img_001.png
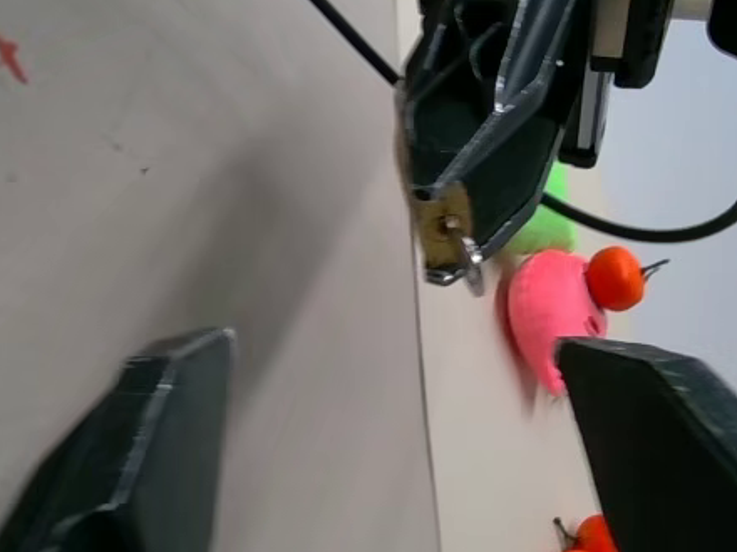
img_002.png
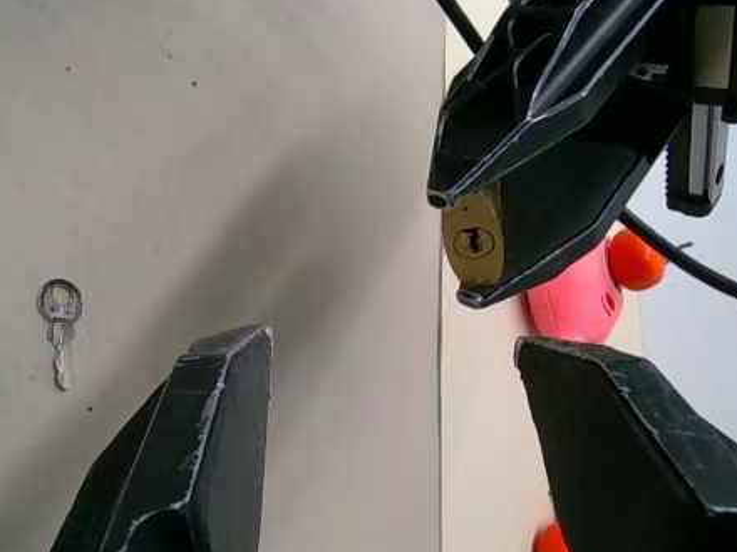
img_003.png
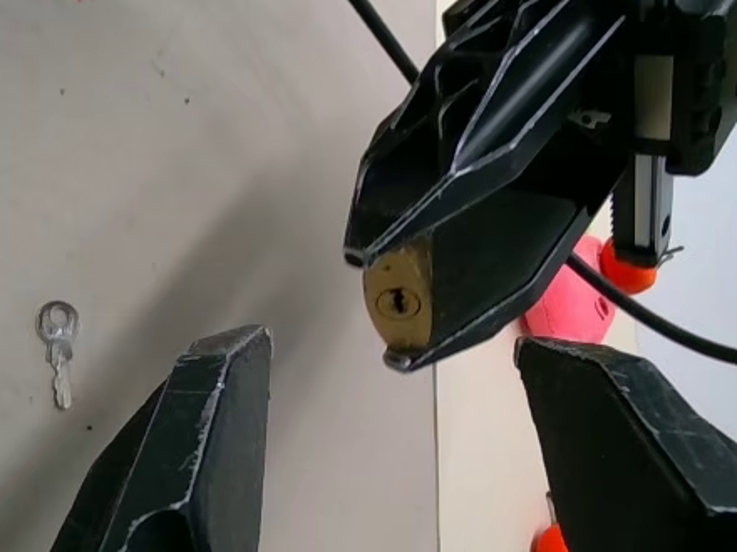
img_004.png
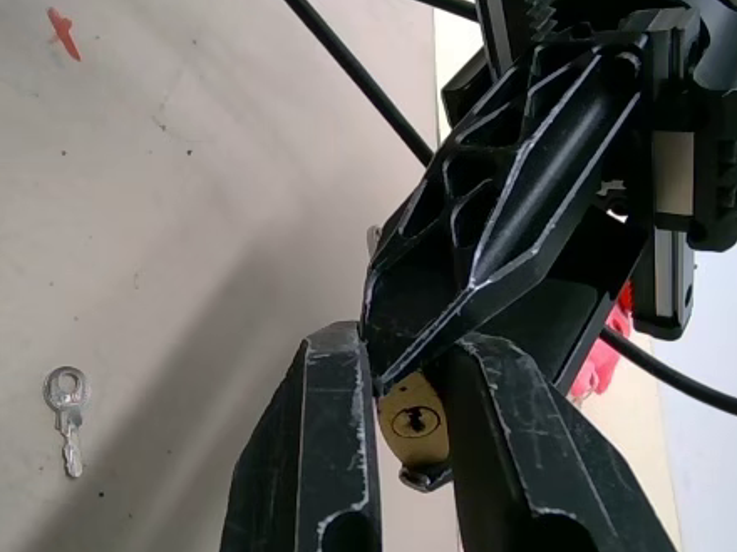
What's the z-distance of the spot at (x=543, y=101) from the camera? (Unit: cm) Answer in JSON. {"result_cm": 11.1}
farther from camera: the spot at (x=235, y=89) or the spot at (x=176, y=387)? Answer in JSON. {"result": "spot at (x=235, y=89)"}
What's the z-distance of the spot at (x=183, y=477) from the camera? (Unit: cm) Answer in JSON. {"result_cm": 17.9}
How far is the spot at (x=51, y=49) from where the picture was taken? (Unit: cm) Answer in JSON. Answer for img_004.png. {"result_cm": 18.2}
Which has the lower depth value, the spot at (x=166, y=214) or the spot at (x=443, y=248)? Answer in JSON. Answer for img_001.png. {"result": "spot at (x=443, y=248)"}
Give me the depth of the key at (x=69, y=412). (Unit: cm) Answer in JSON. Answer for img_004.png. {"result_cm": 15.6}
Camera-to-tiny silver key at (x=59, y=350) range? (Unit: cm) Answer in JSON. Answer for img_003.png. {"result_cm": 14.6}
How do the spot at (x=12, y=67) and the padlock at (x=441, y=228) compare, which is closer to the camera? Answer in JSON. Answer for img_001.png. {"result": "padlock at (x=441, y=228)"}
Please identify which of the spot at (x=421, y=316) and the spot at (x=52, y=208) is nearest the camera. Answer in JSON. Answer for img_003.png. {"result": "spot at (x=421, y=316)"}
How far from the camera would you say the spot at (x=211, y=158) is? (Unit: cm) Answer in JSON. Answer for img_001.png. {"result_cm": 24.5}
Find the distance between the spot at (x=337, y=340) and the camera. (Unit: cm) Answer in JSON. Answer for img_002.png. {"result_cm": 24.0}
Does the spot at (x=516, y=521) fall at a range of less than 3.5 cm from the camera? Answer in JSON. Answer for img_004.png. {"result": false}
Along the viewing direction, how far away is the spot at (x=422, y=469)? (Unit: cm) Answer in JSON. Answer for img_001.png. {"result_cm": 31.4}
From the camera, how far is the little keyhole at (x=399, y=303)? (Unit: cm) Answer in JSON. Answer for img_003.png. {"result_cm": 11.0}
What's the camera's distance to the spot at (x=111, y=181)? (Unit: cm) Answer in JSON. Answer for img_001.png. {"result_cm": 20.3}
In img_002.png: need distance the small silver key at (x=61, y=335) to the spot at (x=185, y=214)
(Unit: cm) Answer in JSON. {"result_cm": 5.8}
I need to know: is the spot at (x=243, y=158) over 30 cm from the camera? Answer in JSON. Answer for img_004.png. {"result": false}
